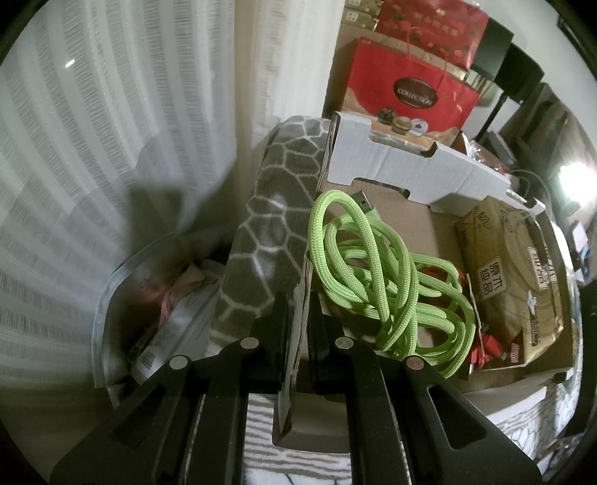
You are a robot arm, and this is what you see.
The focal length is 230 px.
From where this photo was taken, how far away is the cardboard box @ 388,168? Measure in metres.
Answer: Its depth is about 0.163 metres.
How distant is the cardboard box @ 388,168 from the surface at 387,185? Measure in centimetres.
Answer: approx 2.0 centimetres
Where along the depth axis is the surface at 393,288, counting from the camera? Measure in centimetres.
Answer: It's about 10.9 centimetres away.
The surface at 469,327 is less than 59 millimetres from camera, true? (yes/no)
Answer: No
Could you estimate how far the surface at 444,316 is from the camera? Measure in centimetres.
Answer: It's about 10.0 centimetres away.
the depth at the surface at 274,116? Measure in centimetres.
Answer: I'd estimate 24.0 centimetres.
